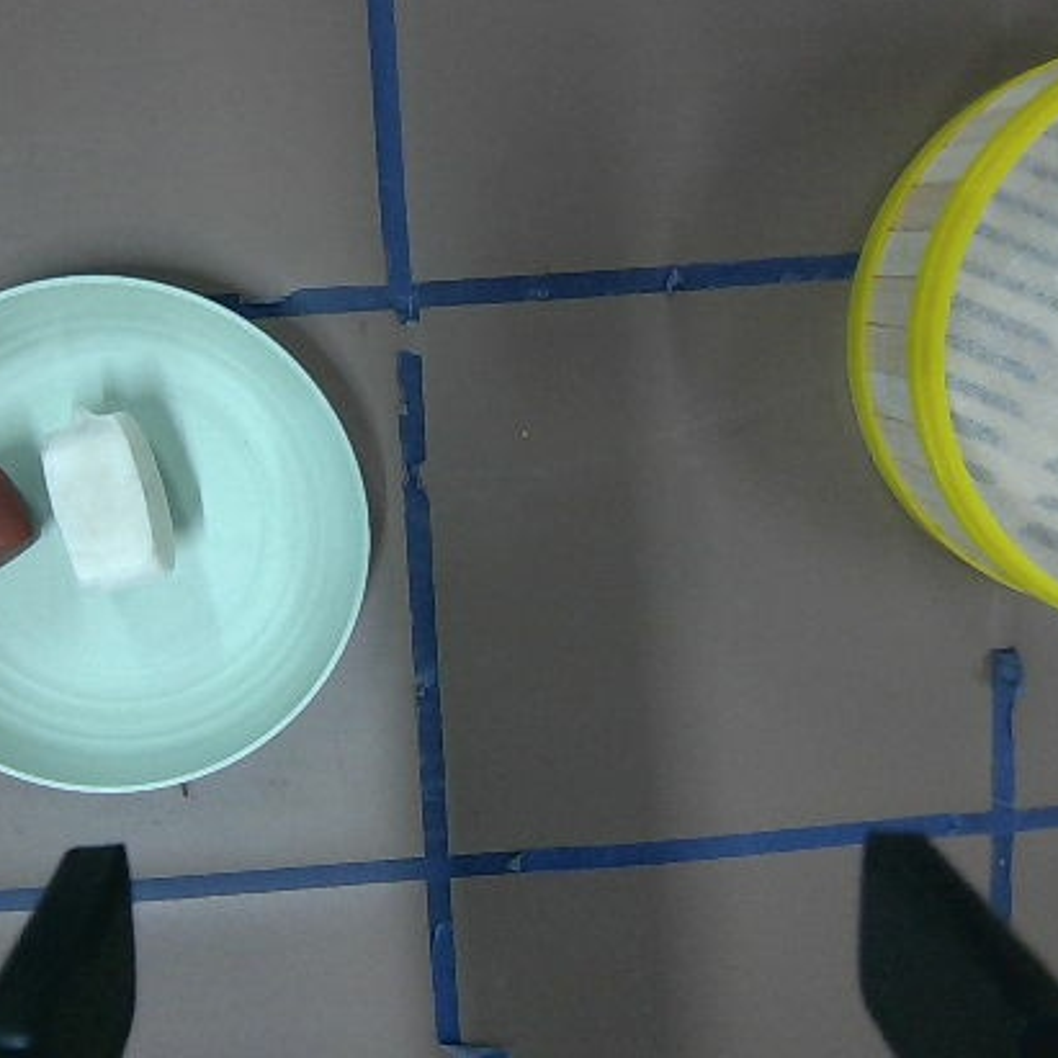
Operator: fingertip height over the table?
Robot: To bring its tips level with the table, the hand must descend 13 in.
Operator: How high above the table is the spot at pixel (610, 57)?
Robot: The spot at pixel (610, 57) is 0 in above the table.
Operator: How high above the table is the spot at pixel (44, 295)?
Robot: The spot at pixel (44, 295) is 1 in above the table.
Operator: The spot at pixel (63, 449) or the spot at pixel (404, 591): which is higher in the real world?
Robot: Of the spot at pixel (63, 449) and the spot at pixel (404, 591), the spot at pixel (63, 449) is higher.
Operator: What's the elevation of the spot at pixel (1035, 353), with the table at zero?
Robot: Measured up from the table, the spot at pixel (1035, 353) is at 1 in.
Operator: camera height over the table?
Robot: The camera is 19 in above the table.
